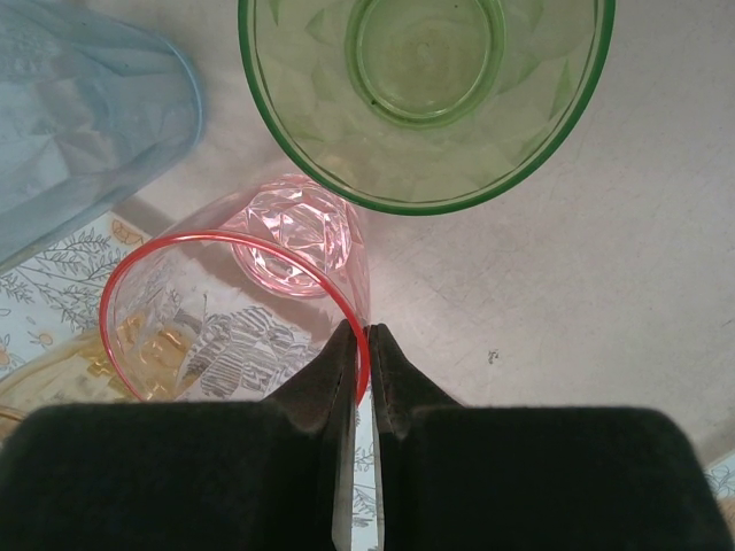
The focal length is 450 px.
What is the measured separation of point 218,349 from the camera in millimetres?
175

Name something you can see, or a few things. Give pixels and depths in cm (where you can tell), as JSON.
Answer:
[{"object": "tray", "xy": [551, 264], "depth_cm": 21.3}, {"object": "blue glass", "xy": [80, 115]}, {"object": "green glass", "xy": [425, 92]}, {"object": "pink glass", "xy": [247, 304]}]

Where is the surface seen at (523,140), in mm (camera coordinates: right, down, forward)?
(39, -34, 114)

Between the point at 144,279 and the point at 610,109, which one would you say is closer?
the point at 144,279

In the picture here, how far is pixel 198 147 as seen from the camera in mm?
211

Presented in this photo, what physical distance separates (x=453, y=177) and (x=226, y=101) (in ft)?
0.413

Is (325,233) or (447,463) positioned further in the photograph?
(325,233)

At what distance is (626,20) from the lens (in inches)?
6.64

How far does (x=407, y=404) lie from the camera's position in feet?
0.265

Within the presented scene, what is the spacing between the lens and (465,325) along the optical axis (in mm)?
233

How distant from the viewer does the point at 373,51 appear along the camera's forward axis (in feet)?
0.596

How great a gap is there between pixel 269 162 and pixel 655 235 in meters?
0.179

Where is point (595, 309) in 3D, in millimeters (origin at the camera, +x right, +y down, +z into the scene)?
(110, 17, 220)

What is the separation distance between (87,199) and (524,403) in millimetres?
226

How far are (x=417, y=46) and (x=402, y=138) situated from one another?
36 mm

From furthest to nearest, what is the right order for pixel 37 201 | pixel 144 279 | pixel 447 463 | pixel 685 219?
pixel 685 219 > pixel 144 279 > pixel 37 201 > pixel 447 463

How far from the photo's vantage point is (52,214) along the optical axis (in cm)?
11.8

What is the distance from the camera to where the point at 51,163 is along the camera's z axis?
11.2 centimetres
